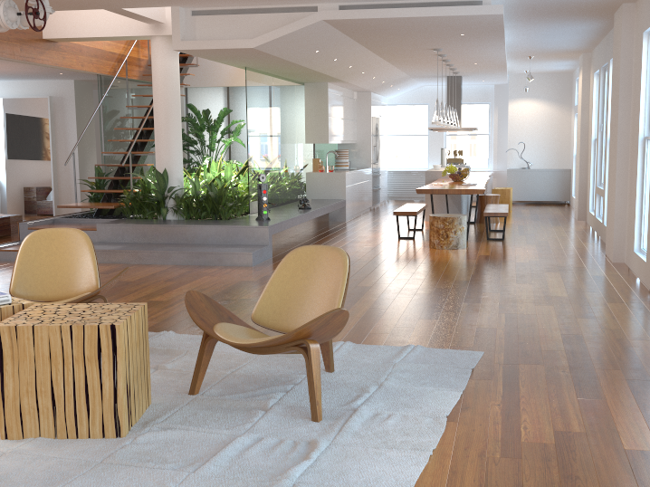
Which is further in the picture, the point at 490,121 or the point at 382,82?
the point at 490,121

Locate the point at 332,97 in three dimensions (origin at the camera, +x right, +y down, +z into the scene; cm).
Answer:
(13, -244, 1344)

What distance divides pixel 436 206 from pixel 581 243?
135 inches

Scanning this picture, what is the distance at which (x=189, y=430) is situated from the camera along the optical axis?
3647 mm

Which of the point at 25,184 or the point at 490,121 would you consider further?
the point at 490,121

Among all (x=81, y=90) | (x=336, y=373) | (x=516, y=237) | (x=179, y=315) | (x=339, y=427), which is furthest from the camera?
(x=81, y=90)

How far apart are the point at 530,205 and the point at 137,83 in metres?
8.22

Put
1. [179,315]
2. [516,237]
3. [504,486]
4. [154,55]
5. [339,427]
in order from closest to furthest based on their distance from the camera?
1. [504,486]
2. [339,427]
3. [179,315]
4. [154,55]
5. [516,237]

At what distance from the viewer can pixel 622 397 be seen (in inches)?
158

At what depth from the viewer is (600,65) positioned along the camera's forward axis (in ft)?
37.0

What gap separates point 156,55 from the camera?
32.2 feet

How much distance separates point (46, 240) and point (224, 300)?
5.54ft

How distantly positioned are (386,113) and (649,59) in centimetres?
990

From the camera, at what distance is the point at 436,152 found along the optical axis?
703 inches

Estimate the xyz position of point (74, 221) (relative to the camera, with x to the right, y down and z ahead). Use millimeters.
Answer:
(-3126, -276, 10241)

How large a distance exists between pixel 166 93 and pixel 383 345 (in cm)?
577

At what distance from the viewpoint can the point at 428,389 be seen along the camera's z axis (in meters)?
4.17

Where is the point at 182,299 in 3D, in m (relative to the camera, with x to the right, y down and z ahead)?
(-1.20, 0.47, 6.82)

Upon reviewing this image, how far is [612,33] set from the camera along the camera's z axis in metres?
10.0

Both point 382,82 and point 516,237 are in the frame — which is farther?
point 382,82

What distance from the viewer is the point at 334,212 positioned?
43.8 ft

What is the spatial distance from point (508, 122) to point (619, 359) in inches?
504

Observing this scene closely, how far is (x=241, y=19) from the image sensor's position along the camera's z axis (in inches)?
334
